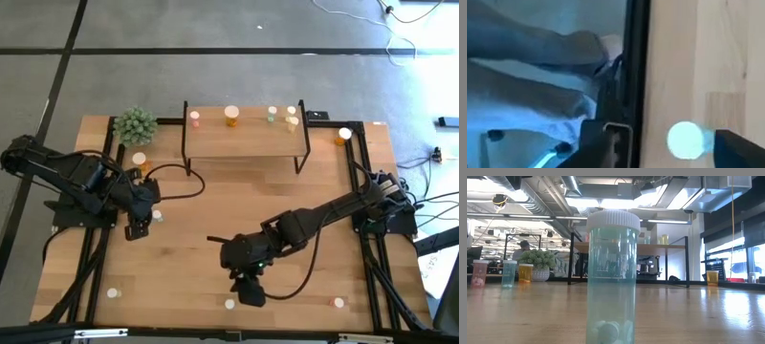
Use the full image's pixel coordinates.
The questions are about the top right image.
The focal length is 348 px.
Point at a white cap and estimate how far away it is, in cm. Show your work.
Position in the image: (687, 141)
Edges: (690, 121), (690, 160)
Apparent span = 160 - 121 = 39 px
True span ~ 2.7 cm
Distance = focal length * true span / apparent span = 348 * 2.7 / 39 = 24.1 cm
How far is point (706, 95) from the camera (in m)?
0.31
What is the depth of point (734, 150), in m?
0.09
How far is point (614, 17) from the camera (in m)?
1.34
